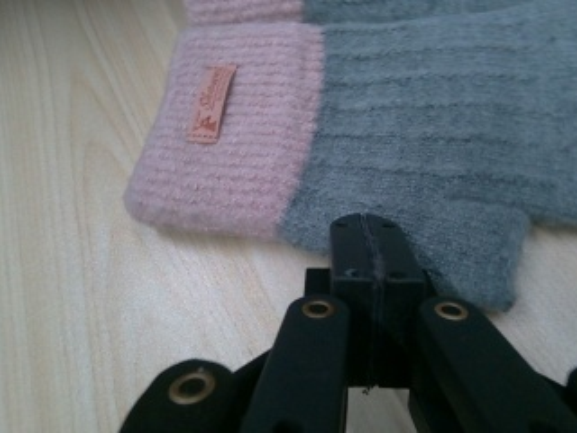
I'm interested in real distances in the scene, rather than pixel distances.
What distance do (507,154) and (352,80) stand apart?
56 mm

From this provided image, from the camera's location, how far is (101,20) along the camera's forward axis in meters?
0.196

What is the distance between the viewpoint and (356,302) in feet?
0.235

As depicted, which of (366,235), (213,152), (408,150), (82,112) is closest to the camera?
(366,235)

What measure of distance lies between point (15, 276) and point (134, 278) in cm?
4.6

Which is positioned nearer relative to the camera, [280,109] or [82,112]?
[280,109]

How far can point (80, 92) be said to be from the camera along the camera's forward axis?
176mm

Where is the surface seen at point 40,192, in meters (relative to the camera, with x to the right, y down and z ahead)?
(-0.094, -0.009, 0.157)

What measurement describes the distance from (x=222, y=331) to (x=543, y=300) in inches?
3.52

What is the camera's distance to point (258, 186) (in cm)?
12.2

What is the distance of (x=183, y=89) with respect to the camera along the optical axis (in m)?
0.147

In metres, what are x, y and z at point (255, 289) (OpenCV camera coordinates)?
(-0.010, 0.022, 0.119)

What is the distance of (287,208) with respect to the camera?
118mm

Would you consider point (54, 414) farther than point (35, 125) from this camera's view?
No

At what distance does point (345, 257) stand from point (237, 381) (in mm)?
32

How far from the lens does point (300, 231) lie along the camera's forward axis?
0.107 meters

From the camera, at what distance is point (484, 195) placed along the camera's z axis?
0.340 ft
